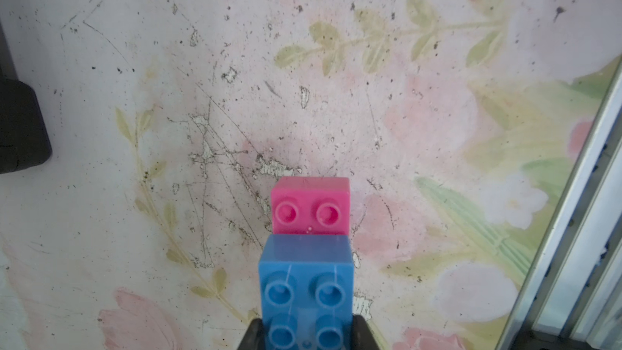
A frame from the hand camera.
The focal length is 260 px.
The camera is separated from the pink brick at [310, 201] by 102 millimeters.
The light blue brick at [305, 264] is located 30 millimeters from the end effector's fingertips.
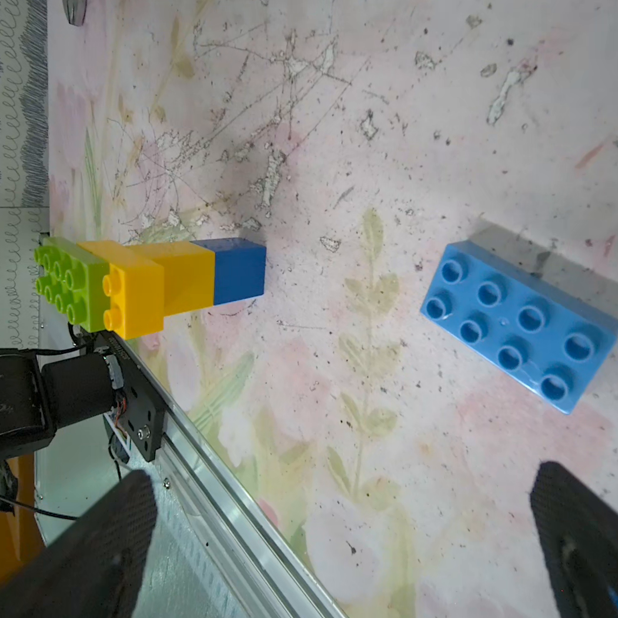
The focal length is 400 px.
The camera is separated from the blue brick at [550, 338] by 138 millimeters.
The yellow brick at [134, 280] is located 140 millimeters from the end effector's fingertips.
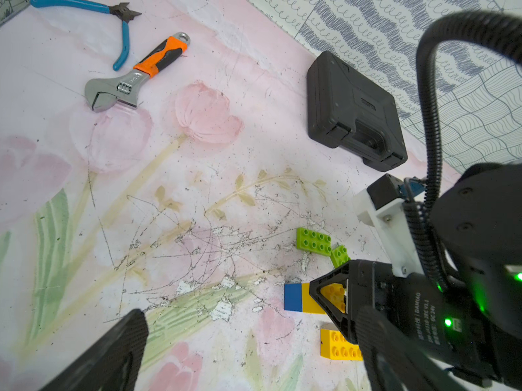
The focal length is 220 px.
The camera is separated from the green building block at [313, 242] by 352 millimeters.
